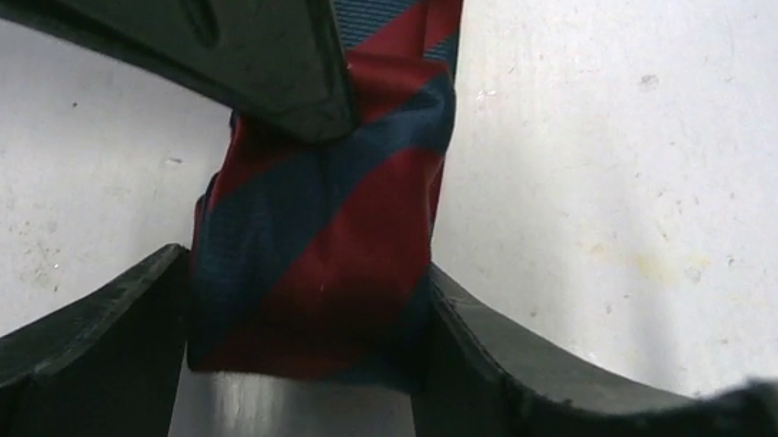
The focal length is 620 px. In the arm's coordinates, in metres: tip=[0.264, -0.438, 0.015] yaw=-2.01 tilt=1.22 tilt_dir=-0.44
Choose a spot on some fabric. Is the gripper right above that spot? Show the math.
Fabric: pixel (315, 213)
Going straight down, the gripper lands at: (293, 262)
Gap right in the image ≈ 0.005 m
Gap up in the image ≈ -0.001 m
Image right, in the arm's axes = (cos(yaw), sin(yaw)) = (cos(-2.01), sin(-2.01)) = (-0.425, -0.905)
Image up, in the arm's axes = (-sin(yaw), cos(yaw)) = (0.905, -0.425)
Move = gap right × image right + gap up × image up = 0.005 × (-0.425, -0.905) + (-0.001) × (0.905, -0.425) = (-0.003, -0.004) m
New position = tip + move = (0.264, -0.438) + (-0.003, -0.004) = (0.261, -0.442) m
Length of the move = √((-0.003)² + (-0.004)²) = 0.005 m
Lined up (within 0.02 m)? 0.005 < 0.02, so yes
